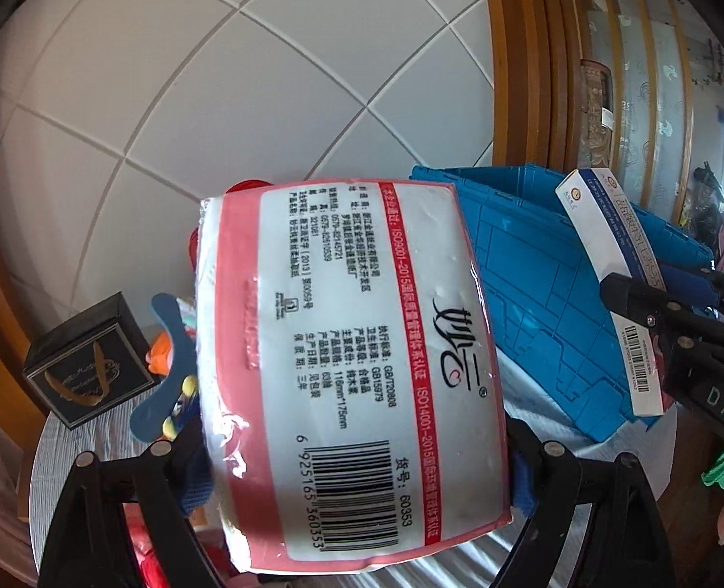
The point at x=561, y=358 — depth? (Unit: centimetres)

37.0cm

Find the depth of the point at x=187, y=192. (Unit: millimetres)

533mm

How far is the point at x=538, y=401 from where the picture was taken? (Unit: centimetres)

41.8cm

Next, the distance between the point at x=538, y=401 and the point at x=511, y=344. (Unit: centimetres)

11.1cm

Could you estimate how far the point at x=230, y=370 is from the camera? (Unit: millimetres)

76mm

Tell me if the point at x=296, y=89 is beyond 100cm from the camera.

no

